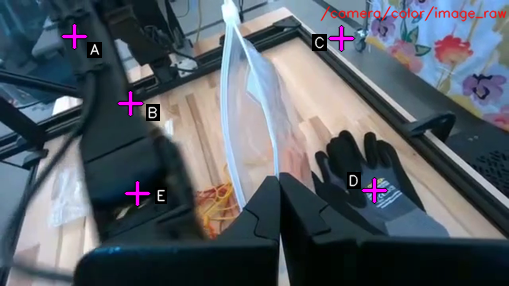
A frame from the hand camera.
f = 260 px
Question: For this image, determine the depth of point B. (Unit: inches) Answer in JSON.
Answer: {"value_in": 9.4}

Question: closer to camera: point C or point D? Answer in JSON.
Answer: {"value": "point D"}

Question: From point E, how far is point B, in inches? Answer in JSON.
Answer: {"value_in": 3.3}

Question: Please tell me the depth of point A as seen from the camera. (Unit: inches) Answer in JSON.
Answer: {"value_in": 9.9}

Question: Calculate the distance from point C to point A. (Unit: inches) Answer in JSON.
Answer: {"value_in": 80.4}

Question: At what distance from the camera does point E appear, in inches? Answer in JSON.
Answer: {"value_in": 8.3}

